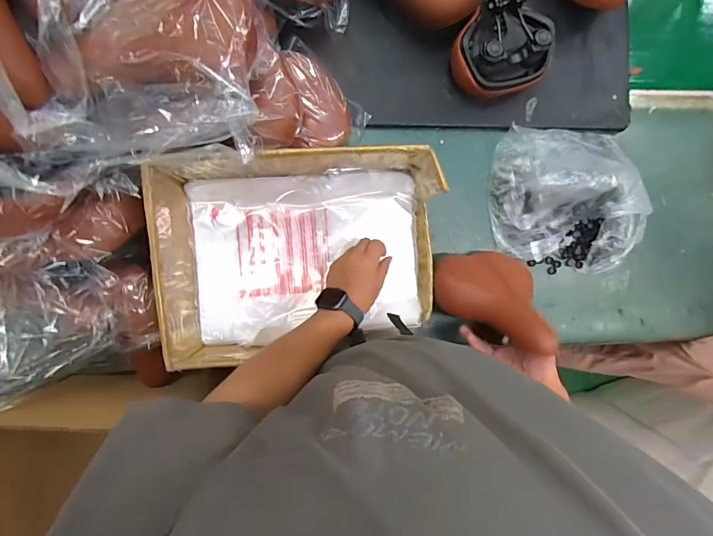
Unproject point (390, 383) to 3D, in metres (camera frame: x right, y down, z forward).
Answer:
(0.026, 0.088, 0.298)

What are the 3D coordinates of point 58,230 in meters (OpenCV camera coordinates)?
(-0.404, -0.051, 0.531)

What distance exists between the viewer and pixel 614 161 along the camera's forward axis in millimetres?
706

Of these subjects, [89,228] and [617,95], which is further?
[617,95]

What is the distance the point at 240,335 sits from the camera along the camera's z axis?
27.25 inches

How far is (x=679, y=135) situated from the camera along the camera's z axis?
826mm

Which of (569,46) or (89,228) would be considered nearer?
(89,228)

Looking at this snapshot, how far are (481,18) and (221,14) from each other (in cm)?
49.1

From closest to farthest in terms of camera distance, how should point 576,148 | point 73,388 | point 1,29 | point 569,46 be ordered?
point 1,29 < point 73,388 < point 576,148 < point 569,46

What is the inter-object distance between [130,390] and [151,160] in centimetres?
42.2

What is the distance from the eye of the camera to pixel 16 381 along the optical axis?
1.819 ft

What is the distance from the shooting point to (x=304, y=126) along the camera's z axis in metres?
0.654

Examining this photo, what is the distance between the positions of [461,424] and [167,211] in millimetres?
509

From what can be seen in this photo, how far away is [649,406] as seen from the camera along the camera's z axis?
1.289m

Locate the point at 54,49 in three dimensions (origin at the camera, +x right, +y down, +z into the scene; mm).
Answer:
(-319, -231, 414)

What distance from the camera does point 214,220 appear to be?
697 mm

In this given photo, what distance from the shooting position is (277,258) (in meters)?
0.718

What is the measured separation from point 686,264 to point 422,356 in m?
0.786

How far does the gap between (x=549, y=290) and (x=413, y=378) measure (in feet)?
2.005

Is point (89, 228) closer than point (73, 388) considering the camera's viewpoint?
Yes

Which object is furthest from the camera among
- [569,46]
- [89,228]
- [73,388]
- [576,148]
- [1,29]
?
[569,46]

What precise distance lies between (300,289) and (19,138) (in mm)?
435

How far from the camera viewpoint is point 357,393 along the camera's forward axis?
280 mm
